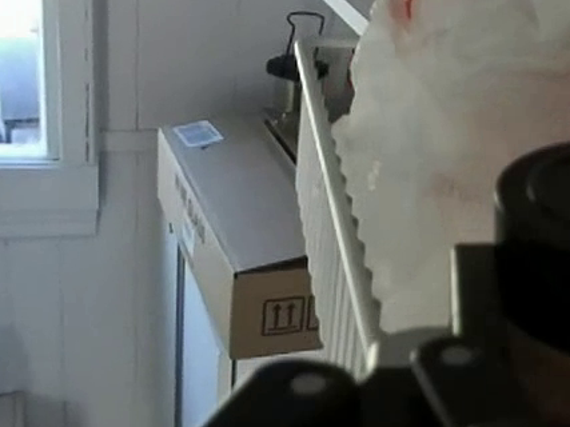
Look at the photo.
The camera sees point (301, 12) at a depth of 1.4 m.
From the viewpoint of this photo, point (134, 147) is 1.6 m away.
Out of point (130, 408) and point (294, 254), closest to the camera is point (294, 254).
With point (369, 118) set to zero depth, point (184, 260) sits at 1.0 m.
